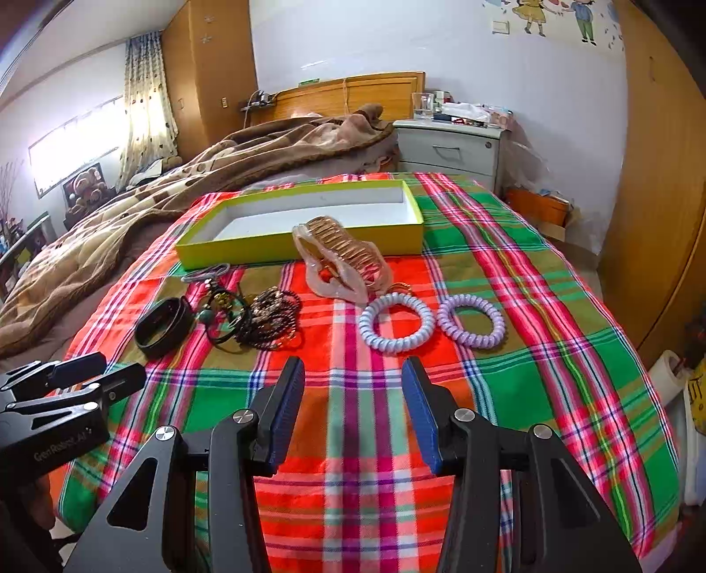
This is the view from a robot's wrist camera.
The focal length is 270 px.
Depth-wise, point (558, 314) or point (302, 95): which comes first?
point (558, 314)

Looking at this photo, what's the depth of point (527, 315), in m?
0.183m

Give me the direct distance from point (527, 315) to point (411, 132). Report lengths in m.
0.911m

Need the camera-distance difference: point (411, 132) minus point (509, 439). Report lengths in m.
0.781m

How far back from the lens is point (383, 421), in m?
0.136m

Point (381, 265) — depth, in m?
0.203m

